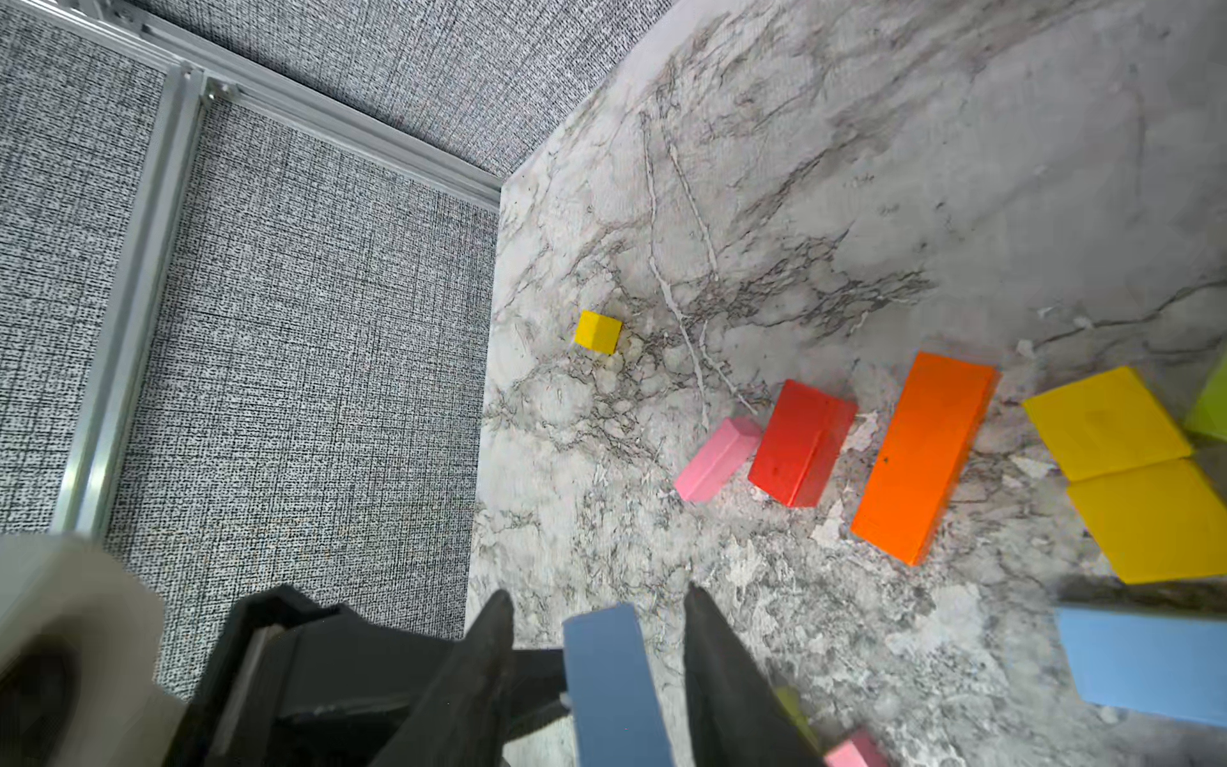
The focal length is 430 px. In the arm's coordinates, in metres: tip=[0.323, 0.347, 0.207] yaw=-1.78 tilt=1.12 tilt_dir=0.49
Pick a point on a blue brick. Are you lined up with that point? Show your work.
Blue brick: at (608, 684)
Going straight down, the gripper lands at: (911, 566)
Gap right in the image ≈ 0.012 m, ignoring height (the point only appears left of the landing spot because of the viewpoint)
Gap up in the image ≈ -0.008 m
Image right, in the arm's axes = (cos(yaw), sin(yaw)) = (cos(-1.78), sin(-1.78)) = (-0.208, -0.978)
Image up, in the arm's axes = (-sin(yaw), cos(yaw)) = (0.978, -0.208)
Move = gap right × image right + gap up × image up = 0.012 × (-0.208, -0.978) + (-0.008) × (0.978, -0.208) = (-0.010, -0.010) m
Target = tip + move = (0.323, 0.347) + (-0.010, -0.010) = (0.313, 0.337) m
Distance to move = √((-0.010)² + (-0.010)²) = 0.014 m
Lined up (within 0.02 m)? 0.014 < 0.02, so yes
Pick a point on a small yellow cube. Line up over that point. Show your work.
Small yellow cube: at (597, 332)
Going straight down, the gripper lands at: (911, 566)
Gap right in the image ≈ -0.217 m
Gap up in the image ≈ 0.174 m
Image right, in the arm's axes = (cos(yaw), sin(yaw)) = (cos(-1.78), sin(-1.78)) = (-0.208, -0.978)
Image up, in the arm's axes = (-sin(yaw), cos(yaw)) = (0.978, -0.208)
Move = gap right × image right + gap up × image up = -0.217 × (-0.208, -0.978) + 0.174 × (0.978, -0.208) = (0.215, 0.176) m
Target = tip + move = (0.323, 0.347) + (0.215, 0.176) = (0.538, 0.523) m
Distance to move = √(0.215² + 0.176²) = 0.278 m
Lined up before moving (within 0.02 m)? 0.278 ≥ 0.02, so no
